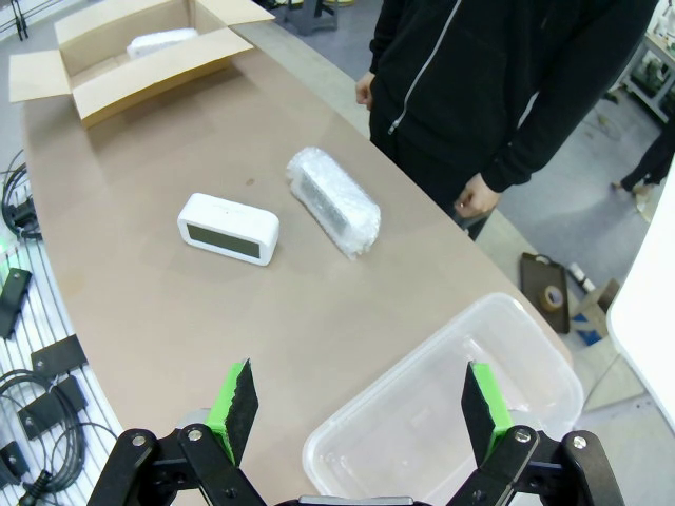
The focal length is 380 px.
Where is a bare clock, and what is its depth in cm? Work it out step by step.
Position in the image: (229, 229)
Edges: (178, 214), (277, 242)
Span in pixels = √((277 − 178)² + (242 − 214)²) = 103 px
Real span ≈ 14.1 cm
Depth = focal length × real span / span in pixels = 380 × 14.1 / 103 = 52.0 cm
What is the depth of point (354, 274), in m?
0.562
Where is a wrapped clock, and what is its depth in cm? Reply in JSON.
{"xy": [332, 200], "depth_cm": 52.9}
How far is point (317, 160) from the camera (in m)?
0.553
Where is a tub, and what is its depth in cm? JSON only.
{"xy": [443, 423], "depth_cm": 47.2}
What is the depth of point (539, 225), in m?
1.921
